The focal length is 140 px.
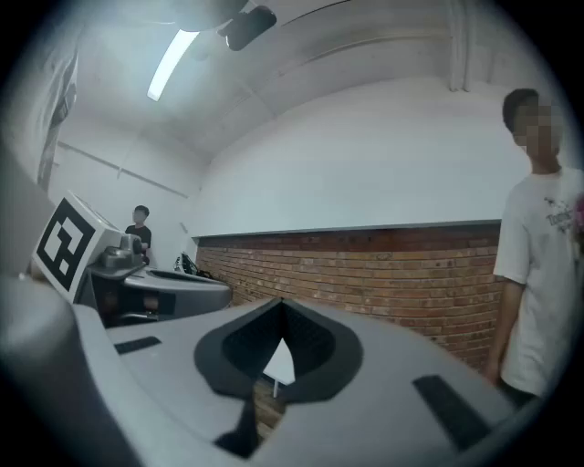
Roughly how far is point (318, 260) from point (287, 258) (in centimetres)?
27.3

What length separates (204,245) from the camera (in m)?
2.008

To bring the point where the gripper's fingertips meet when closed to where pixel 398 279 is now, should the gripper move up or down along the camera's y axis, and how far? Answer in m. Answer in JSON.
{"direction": "down", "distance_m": 0.231}

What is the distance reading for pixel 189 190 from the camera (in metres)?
2.147

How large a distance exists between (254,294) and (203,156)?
2799mm

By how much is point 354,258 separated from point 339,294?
261 millimetres

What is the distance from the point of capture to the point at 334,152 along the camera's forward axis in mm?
983

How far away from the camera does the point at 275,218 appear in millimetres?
1141

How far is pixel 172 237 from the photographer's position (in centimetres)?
186.3

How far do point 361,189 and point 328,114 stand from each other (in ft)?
3.224

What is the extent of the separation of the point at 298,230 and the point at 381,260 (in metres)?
0.605

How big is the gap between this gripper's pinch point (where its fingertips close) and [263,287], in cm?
120.8

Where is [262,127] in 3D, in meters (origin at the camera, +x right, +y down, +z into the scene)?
(-0.354, -1.564, 1.730)

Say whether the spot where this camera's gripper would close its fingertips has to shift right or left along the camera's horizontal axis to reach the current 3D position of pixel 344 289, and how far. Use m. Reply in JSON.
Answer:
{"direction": "right", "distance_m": 0.397}

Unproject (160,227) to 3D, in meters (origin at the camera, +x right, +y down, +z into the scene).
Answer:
(-1.953, -0.087, 1.697)

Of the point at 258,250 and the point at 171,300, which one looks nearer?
the point at 171,300

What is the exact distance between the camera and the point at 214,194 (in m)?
1.907

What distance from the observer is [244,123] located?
5.684 feet

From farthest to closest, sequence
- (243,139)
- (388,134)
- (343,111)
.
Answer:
(243,139) > (343,111) > (388,134)

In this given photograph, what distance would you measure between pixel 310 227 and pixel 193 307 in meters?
0.890

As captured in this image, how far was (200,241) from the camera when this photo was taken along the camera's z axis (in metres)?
2.140

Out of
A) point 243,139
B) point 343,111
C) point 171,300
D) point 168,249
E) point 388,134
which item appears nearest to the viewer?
point 171,300

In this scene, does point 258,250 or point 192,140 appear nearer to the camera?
point 258,250

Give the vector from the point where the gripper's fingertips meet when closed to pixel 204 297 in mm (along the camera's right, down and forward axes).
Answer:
(-67, 6, 2)

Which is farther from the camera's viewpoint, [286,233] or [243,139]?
[243,139]

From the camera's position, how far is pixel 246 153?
67.40 inches

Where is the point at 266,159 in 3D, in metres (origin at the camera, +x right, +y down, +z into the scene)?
(-0.217, -0.824, 1.420)
